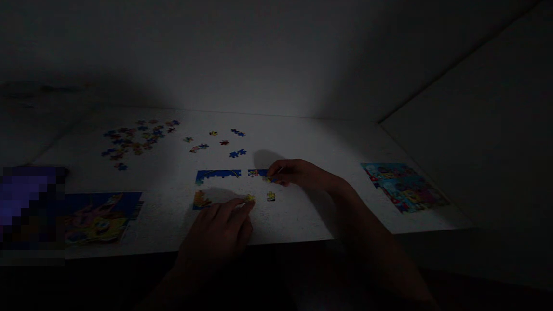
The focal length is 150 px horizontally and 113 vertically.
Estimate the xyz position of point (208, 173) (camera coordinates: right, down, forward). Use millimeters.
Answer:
(-147, 52, 307)

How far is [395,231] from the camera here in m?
0.295

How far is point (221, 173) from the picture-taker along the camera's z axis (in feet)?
1.032

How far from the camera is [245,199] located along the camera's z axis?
0.277 metres

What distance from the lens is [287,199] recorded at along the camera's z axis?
1.005 ft

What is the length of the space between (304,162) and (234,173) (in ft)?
0.498

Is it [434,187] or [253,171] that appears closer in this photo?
[253,171]

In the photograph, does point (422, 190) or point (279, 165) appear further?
point (422, 190)

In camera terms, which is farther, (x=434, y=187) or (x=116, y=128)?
(x=434, y=187)

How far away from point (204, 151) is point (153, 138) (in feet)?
0.432

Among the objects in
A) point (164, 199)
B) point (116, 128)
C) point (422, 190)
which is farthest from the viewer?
point (422, 190)

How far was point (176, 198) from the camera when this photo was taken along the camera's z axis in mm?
258

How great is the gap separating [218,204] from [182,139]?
0.244m

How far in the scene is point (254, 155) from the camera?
14.43 inches

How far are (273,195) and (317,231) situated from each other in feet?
0.373

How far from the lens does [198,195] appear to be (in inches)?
10.67

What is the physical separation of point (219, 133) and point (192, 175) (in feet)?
0.562

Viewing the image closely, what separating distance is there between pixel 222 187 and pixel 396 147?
0.537m

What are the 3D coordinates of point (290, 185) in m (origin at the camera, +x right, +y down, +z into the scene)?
(0.030, 0.087, 0.329)

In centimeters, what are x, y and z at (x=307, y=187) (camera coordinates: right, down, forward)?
(5.8, 8.0, 28.8)

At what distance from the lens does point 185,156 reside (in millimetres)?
323

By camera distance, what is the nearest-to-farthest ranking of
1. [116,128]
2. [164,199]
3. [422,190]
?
[164,199] < [116,128] < [422,190]

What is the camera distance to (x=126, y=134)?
1.061 ft
